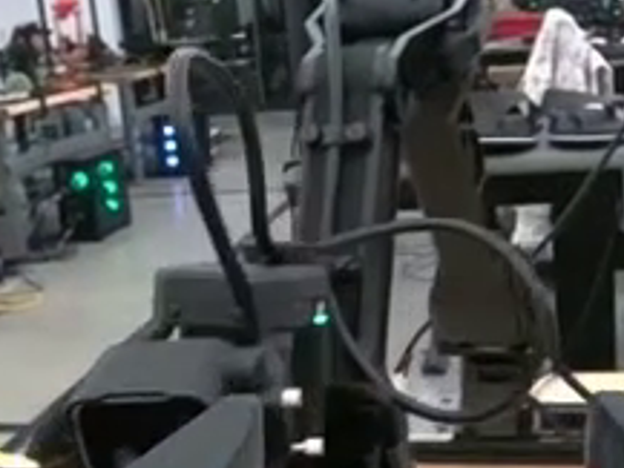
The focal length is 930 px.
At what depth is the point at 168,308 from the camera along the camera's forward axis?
344 millimetres

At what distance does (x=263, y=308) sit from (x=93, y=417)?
7.8 centimetres

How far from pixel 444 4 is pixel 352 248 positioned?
0.157m

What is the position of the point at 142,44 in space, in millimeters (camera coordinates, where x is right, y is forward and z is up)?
(-1060, 5893, 1183)

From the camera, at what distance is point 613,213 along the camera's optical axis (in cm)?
114.2

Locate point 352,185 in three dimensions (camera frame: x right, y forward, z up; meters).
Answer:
(0.019, 0.427, 0.022)

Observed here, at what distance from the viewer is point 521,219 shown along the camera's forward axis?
1.170 m

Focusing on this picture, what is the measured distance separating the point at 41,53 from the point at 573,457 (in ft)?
17.328

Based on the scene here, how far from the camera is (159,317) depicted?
1.128 feet

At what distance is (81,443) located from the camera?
27.4 cm

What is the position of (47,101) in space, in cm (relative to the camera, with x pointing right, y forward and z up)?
(-148.8, 529.9, 74.1)

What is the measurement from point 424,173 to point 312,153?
152 millimetres

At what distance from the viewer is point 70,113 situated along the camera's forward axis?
5681 millimetres

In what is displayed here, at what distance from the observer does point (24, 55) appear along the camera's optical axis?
5.419m

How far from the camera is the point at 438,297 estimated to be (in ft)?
2.229

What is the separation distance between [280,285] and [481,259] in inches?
13.66

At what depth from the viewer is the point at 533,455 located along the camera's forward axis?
706 millimetres
